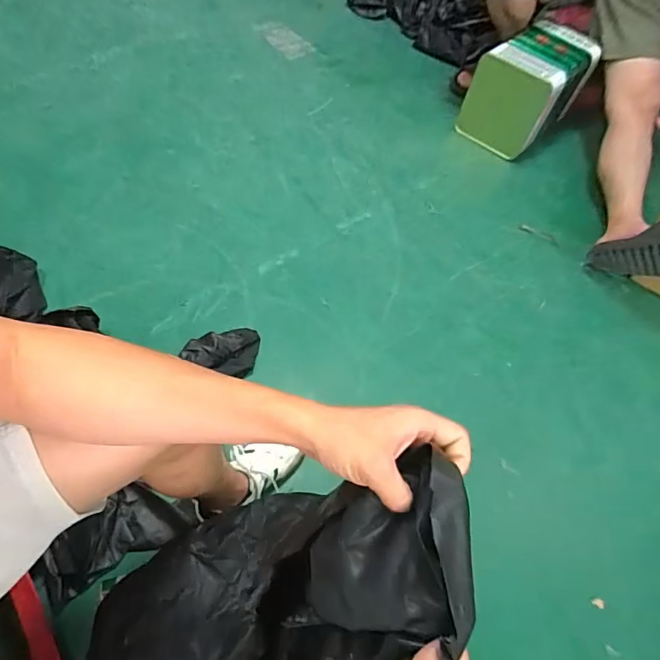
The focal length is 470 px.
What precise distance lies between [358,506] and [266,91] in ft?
5.20

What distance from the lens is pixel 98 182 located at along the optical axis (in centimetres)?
127.6

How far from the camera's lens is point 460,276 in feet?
4.34

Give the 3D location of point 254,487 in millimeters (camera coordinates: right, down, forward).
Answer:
(-139, 287, 813)

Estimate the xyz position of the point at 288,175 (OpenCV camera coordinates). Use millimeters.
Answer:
(-130, -432, 1428)

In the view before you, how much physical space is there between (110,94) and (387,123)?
2.864 feet

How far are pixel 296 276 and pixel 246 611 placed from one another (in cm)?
83.4

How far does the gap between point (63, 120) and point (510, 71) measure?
130.2 cm

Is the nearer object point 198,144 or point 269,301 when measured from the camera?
point 269,301

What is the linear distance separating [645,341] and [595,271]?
22.7cm

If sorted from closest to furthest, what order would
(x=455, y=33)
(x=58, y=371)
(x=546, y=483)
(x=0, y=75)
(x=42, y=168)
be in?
(x=58, y=371) → (x=546, y=483) → (x=42, y=168) → (x=0, y=75) → (x=455, y=33)

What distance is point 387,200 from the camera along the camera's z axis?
1.44 metres

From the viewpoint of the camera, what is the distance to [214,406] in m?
0.37

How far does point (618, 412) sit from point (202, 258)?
105.1 centimetres

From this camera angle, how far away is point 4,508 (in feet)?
1.25

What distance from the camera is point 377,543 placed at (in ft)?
1.21

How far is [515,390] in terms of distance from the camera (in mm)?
1141

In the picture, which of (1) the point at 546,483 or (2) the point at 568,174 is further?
(2) the point at 568,174

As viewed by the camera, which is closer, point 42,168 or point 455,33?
point 42,168

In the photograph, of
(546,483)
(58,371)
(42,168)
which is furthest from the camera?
(42,168)

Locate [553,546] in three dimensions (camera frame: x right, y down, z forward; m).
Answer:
(0.445, 0.441, 0.954)

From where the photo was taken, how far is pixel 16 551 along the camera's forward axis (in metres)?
0.41

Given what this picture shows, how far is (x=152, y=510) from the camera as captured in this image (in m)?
0.81
